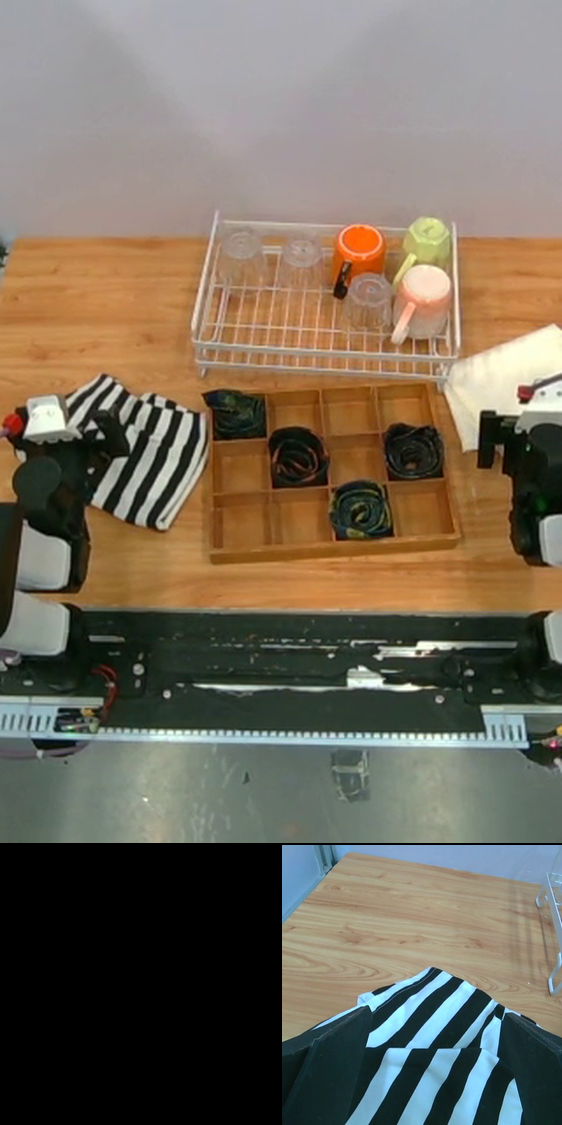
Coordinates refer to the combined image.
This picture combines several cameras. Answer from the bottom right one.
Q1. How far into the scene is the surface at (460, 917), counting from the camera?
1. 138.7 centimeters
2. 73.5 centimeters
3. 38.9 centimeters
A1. 3.

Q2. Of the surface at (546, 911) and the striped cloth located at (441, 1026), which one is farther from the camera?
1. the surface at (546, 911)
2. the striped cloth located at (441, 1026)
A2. 1.

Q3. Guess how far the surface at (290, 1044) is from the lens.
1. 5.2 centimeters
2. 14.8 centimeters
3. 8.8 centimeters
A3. 3.

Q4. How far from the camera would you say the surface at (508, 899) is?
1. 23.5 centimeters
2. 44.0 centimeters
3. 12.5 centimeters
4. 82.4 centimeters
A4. 2.

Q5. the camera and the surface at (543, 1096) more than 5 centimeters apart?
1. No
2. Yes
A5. 2.

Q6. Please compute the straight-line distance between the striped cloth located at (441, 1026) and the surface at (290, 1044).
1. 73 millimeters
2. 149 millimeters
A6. 2.

